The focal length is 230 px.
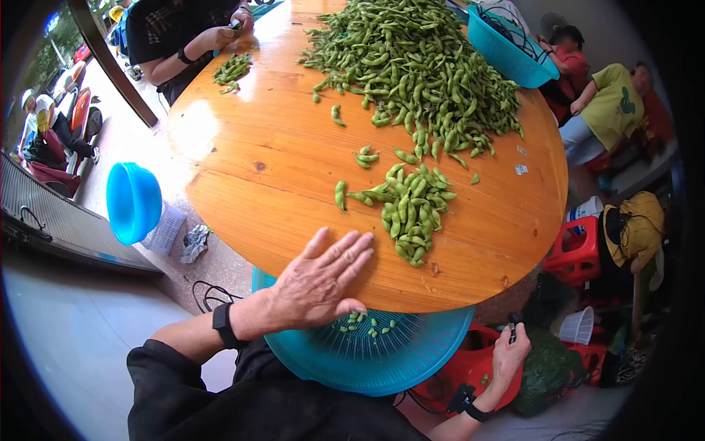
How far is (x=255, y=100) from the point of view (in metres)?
0.411

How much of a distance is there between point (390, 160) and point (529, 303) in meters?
1.599

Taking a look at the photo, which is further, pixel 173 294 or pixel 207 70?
pixel 173 294

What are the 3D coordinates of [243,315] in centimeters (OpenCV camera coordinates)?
(-12.0, 13.3, 23.8)

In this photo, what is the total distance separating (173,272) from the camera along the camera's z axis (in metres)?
0.961

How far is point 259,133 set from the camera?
1.252ft

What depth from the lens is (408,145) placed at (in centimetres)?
38.9

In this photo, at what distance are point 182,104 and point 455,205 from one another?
647 millimetres

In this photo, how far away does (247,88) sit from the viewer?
0.431 metres

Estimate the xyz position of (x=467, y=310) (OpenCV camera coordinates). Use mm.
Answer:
(243, 196, 349)

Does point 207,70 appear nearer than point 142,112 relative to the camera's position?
Yes

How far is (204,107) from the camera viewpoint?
405mm

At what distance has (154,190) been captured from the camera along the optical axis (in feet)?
2.565

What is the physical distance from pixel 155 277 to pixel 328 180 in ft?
4.269

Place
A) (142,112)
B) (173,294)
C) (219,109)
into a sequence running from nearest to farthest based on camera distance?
(219,109) → (173,294) → (142,112)

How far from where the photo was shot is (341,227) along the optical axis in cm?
33.5

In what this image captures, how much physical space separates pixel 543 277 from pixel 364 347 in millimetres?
1627

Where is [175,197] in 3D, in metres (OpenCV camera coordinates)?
(-1.010, -0.064, 1.104)

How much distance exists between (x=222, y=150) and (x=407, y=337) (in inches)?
21.72

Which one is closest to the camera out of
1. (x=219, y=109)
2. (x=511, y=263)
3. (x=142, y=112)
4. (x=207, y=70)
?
(x=511, y=263)

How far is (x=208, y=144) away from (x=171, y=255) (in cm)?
99.0

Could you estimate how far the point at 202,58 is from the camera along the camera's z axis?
1.860ft

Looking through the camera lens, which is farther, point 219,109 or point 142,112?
point 142,112
